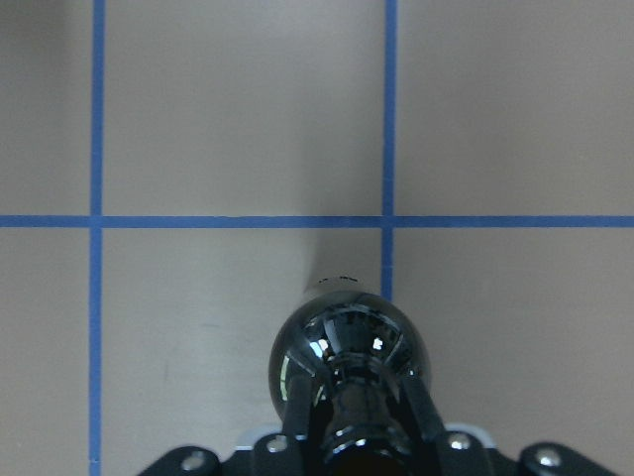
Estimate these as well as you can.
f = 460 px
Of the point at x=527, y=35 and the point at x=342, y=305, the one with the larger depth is the point at x=527, y=35.
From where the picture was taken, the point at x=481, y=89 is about 0.379 metres away.
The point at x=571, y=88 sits 0.380 metres from the camera.
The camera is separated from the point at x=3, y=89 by 0.374 metres.
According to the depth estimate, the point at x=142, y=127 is 0.376 metres from the camera.
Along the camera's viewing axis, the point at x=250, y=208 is 0.378 metres out.
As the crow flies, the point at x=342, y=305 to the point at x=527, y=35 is 0.311 metres.
